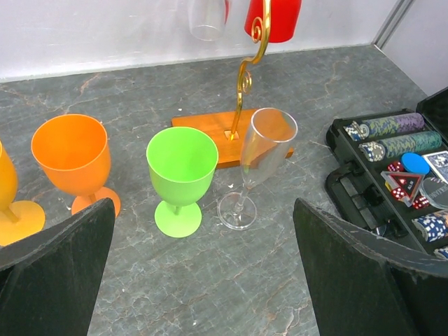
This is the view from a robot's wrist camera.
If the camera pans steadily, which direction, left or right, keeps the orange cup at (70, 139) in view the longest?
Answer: Left.
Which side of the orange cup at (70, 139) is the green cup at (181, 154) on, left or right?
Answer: Right.
